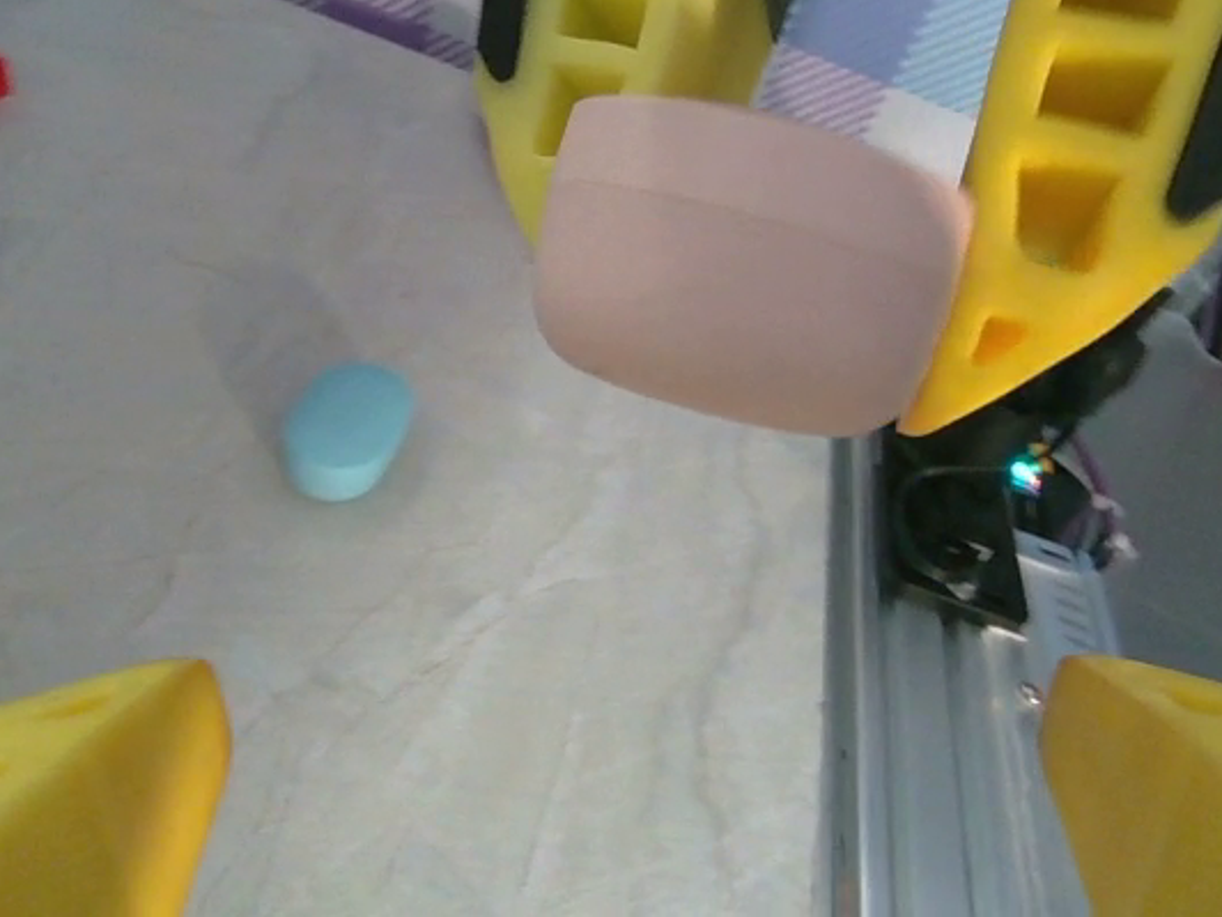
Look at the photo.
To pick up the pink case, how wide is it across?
approximately 3.8 centimetres
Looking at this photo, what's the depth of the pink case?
approximately 7.7 centimetres
